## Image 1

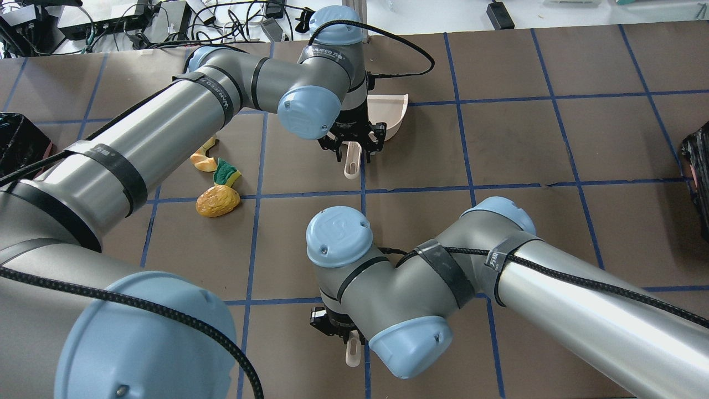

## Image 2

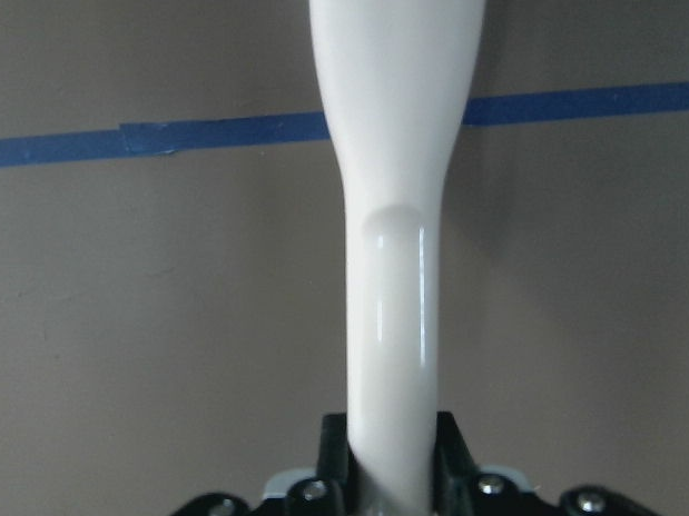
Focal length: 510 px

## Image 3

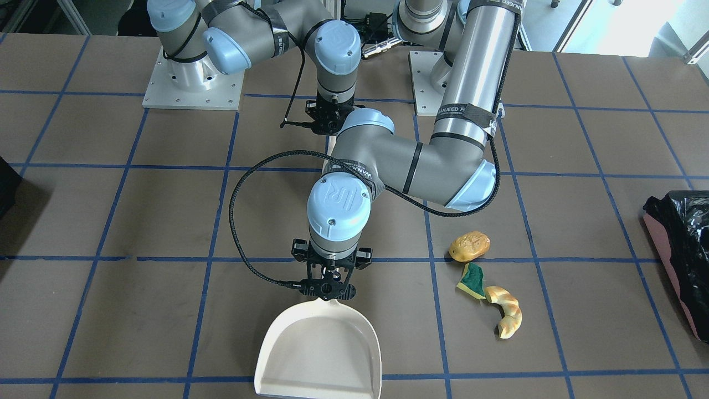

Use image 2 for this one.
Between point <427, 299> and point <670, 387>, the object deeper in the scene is point <670, 387>.
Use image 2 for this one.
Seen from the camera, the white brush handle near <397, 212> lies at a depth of 0.111 m.
